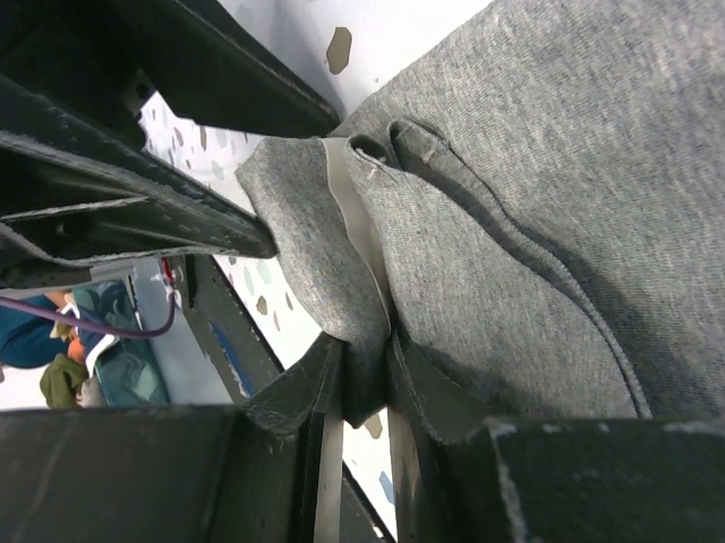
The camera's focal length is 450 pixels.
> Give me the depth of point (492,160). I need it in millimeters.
94 millimeters
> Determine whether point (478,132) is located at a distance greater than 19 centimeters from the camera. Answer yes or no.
no
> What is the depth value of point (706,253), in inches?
3 inches
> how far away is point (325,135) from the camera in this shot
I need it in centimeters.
14 centimeters
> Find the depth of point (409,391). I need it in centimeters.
9 centimeters
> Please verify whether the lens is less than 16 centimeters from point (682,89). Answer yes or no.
yes
